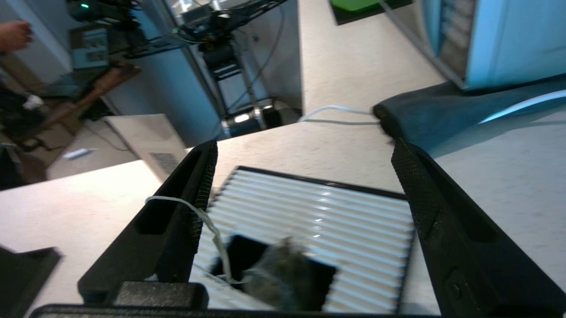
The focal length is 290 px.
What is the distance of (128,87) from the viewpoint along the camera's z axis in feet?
5.388

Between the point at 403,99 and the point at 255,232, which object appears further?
the point at 403,99

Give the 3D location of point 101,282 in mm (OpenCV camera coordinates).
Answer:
(-40, 27, 62)

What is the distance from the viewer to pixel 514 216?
10.87 inches

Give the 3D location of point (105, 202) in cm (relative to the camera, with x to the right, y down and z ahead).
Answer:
(-31.2, 7.3, 49.2)

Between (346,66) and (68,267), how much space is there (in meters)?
0.590

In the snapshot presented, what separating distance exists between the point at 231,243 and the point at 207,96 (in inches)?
63.61

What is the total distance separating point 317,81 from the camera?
578 millimetres

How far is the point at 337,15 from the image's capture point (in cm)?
79.1

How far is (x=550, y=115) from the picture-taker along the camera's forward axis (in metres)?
0.345

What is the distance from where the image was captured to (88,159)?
2.261 meters

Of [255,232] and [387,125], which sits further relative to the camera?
[387,125]

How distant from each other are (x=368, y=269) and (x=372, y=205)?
37 mm

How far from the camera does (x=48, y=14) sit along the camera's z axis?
1438mm

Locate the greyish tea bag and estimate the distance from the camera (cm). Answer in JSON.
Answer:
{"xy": [283, 274], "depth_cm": 14.8}

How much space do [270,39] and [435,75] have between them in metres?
1.028

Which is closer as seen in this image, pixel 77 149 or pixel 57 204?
pixel 57 204

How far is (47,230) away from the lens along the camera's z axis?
1.603ft
